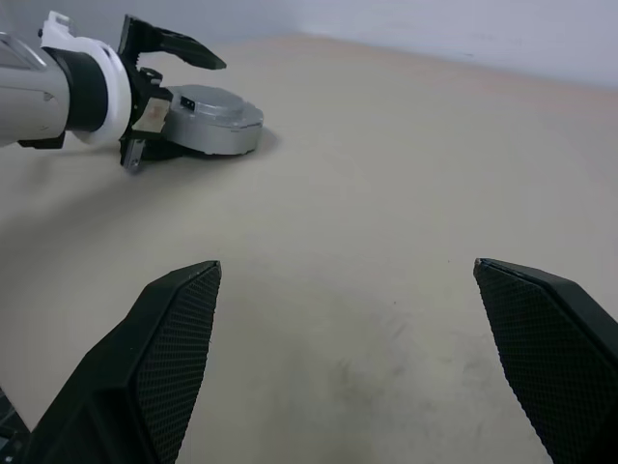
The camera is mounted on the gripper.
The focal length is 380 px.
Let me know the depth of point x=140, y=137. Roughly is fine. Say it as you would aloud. two hundred sixty-eight millimetres
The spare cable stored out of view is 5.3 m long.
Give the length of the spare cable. The spare cable is 5.3 m long.
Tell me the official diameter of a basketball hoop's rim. A basketball hoop's rim is 18 inches (about 46 cm) across on the inside.
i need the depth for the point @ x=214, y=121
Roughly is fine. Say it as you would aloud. two hundred eighty-nine millimetres
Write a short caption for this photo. Robot arm above a pale tabletop
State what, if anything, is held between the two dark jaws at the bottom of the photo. Nothing is held between them; the jaws are open and empty.
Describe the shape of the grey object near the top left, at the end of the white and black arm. Low and roughly round, with flat facets
